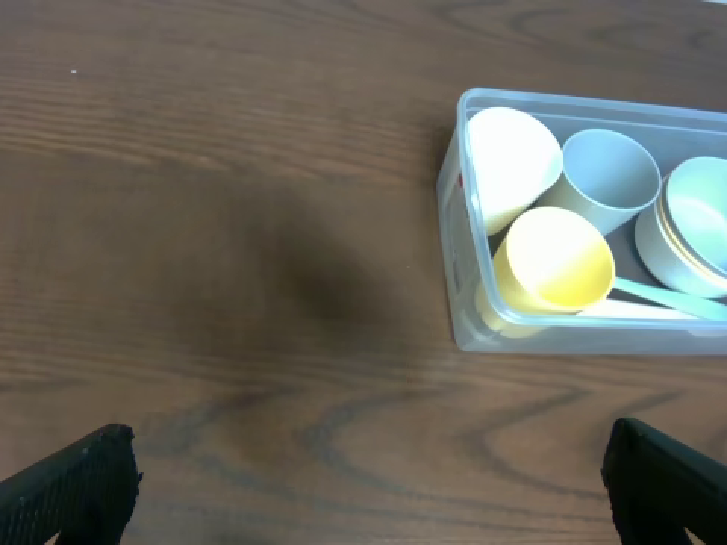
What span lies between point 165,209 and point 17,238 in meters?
0.106

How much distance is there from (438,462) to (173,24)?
462 millimetres

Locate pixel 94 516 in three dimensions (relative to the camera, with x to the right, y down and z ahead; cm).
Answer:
(-4.7, 4.3, 8.6)

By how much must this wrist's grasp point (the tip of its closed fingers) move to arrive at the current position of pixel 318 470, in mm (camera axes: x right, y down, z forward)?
(-28, 95, 225)

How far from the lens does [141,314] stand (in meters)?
0.347

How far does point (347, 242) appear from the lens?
400 millimetres

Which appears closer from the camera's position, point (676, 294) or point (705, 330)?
point (705, 330)

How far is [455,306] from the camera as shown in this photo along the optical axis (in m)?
0.372

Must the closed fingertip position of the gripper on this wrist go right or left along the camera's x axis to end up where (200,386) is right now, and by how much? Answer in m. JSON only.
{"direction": "left", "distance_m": 0.109}

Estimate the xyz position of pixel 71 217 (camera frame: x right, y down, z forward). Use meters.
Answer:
(-0.222, -0.042, 0.371)

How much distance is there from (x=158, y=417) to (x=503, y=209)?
27.5 cm

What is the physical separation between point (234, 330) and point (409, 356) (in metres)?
0.129

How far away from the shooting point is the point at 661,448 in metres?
0.077

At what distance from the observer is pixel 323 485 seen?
31.7 cm

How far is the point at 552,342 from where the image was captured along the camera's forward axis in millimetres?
337

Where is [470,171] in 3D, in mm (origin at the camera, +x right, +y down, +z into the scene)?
(70, -66, 325)

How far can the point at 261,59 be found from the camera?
1.556ft

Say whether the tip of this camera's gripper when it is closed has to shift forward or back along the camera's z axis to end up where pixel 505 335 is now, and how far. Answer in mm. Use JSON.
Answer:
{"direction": "forward", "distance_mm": 221}

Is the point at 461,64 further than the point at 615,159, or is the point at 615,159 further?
the point at 461,64

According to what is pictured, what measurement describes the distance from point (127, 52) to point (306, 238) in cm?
25.4

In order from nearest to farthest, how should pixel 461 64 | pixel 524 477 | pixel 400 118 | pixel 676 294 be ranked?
1. pixel 524 477
2. pixel 676 294
3. pixel 400 118
4. pixel 461 64

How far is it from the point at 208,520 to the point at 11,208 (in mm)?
272

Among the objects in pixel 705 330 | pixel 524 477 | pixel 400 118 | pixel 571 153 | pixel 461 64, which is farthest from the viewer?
pixel 461 64

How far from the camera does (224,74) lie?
458 mm

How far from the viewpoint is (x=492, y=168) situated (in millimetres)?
348

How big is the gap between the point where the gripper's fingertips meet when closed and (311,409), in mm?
251
